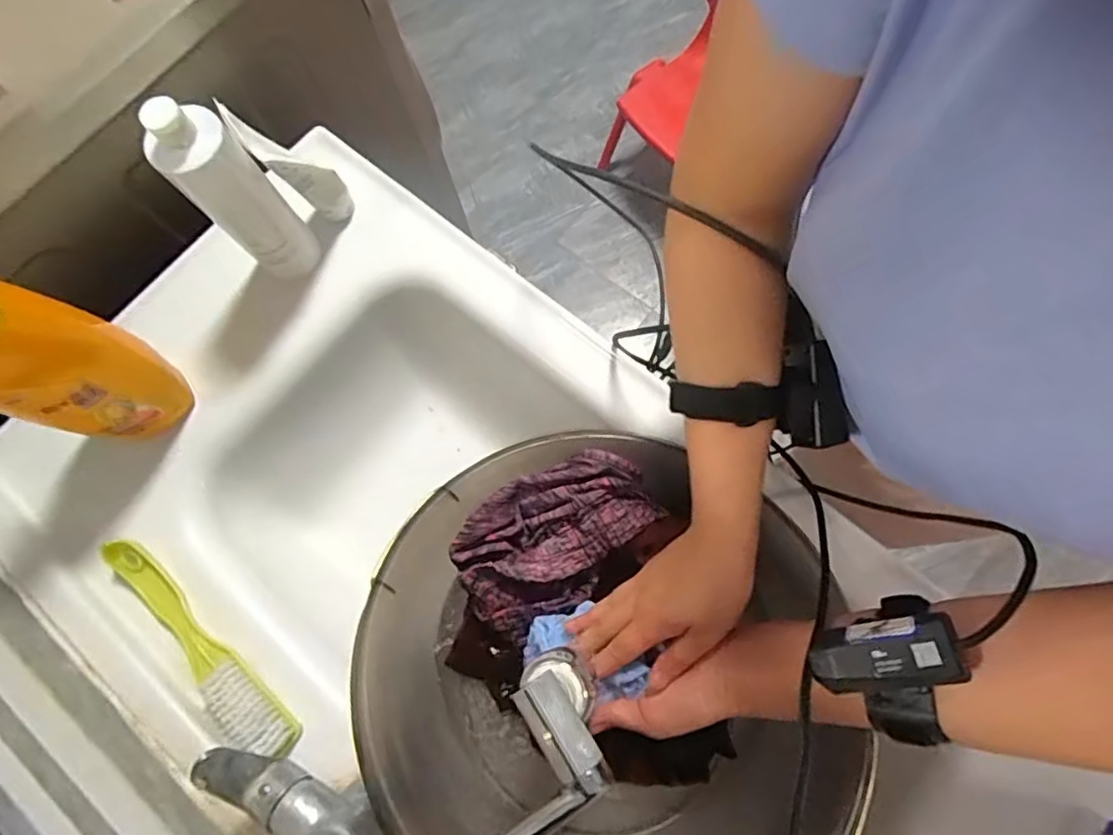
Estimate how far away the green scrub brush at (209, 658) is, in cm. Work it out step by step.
Opposite edges: (101, 549), (285, 757)
True size across the view ≈ 23.9 cm
Size in the image = sqrt((285 - 101)^2 + (757 - 549)^2) = 278 px
Focal length ≈ 600 px
Distance from the camera = focal length * true size / size in the image = 600 * 23.9 / 278 = 51.6 cm
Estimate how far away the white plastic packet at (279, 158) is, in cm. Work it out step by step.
Opposite edges: (214, 97), (351, 215)
True size across the view ≈ 17.0 cm
Size in the image = sqrt((351 - 214)^2 + (215 - 97)^2) = 181 px
Distance from the camera = focal length * true size / size in the image = 600 * 17.0 / 181 = 56.4 cm
